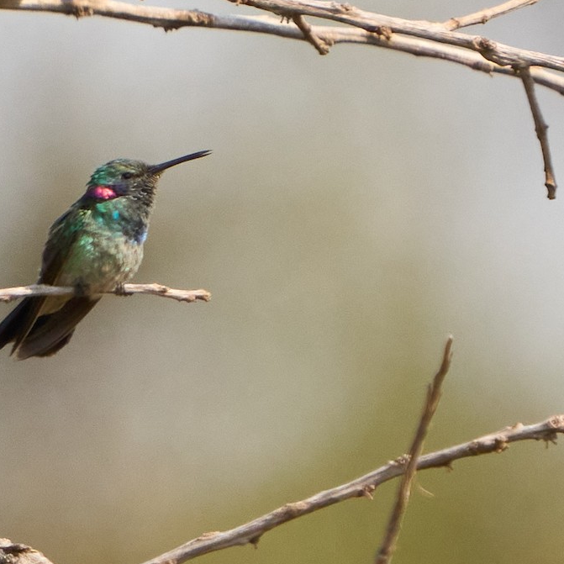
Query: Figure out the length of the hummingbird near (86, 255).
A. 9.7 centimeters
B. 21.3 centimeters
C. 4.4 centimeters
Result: A. 9.7 centimeters
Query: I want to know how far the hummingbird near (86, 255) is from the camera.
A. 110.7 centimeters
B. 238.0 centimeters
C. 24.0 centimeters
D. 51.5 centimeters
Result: D. 51.5 centimeters
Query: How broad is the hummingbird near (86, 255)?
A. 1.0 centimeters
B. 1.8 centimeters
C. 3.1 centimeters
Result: C. 3.1 centimeters
